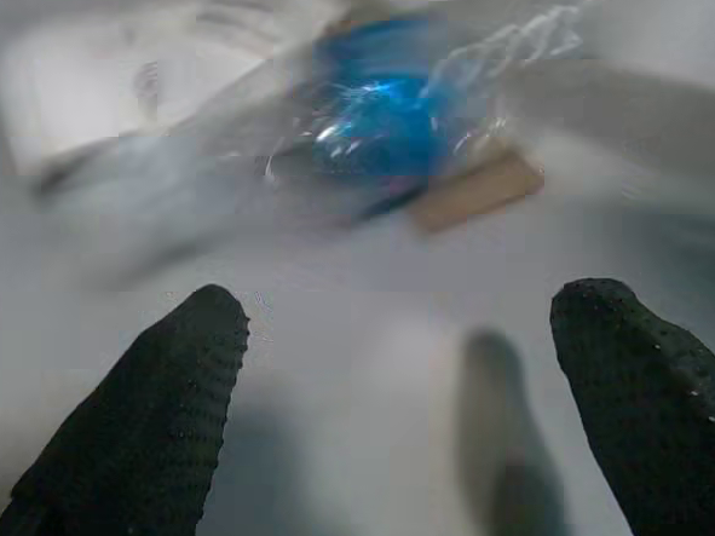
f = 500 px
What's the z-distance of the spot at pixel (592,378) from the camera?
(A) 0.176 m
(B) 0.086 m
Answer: (B) 0.086 m
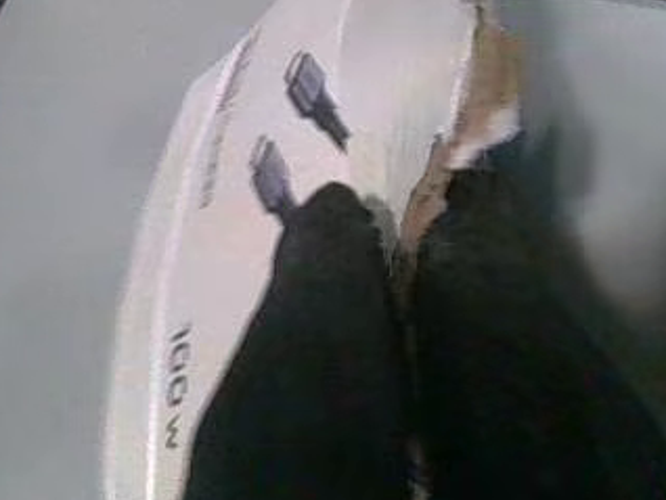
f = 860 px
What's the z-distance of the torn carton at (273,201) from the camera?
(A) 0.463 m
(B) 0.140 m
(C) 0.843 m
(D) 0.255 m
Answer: (B) 0.140 m
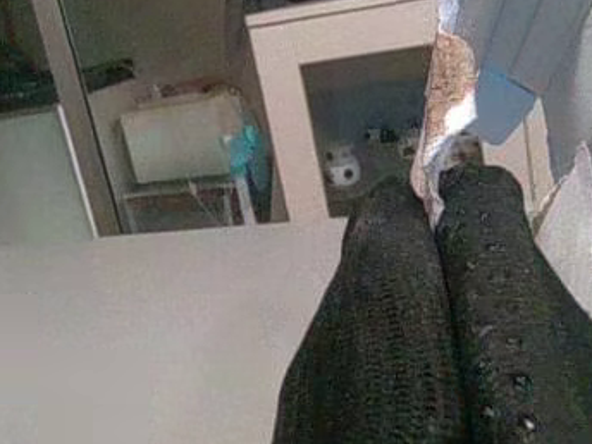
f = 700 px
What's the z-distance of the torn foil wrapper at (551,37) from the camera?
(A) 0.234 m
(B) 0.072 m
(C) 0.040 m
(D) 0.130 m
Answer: (D) 0.130 m
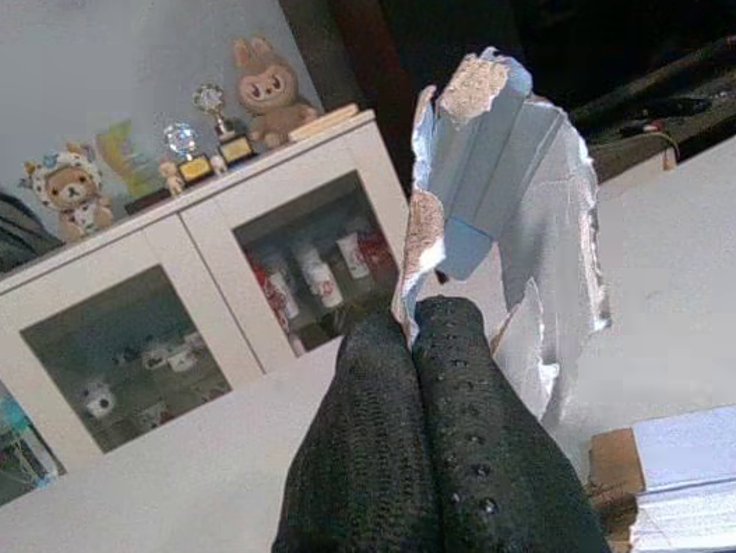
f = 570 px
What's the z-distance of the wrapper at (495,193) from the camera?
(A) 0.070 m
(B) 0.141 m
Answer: (B) 0.141 m
